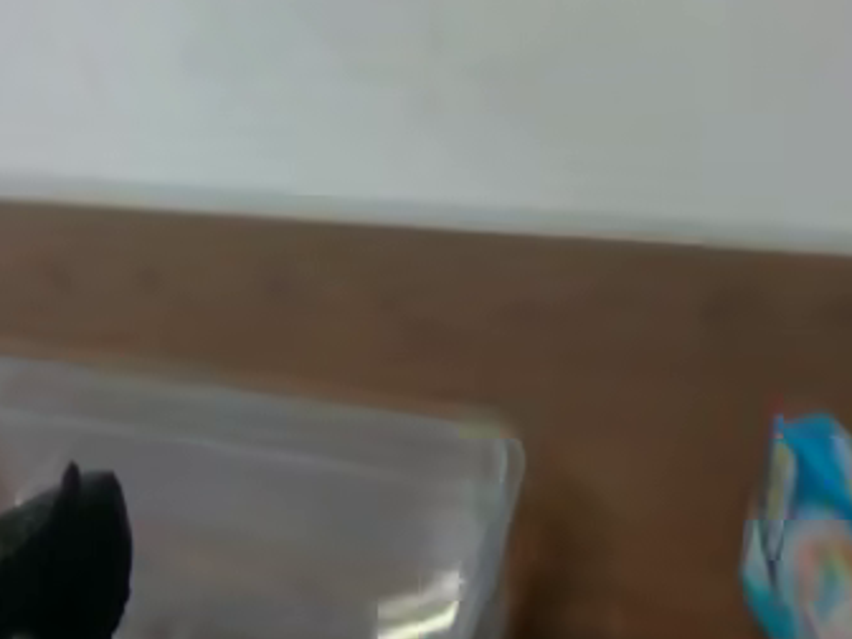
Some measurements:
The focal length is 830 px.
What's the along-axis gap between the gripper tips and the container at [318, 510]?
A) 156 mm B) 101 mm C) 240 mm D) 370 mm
C)
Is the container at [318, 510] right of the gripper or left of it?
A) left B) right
A)
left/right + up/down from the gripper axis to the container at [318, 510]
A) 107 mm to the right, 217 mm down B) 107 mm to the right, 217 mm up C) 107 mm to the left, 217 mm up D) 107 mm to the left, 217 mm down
D)
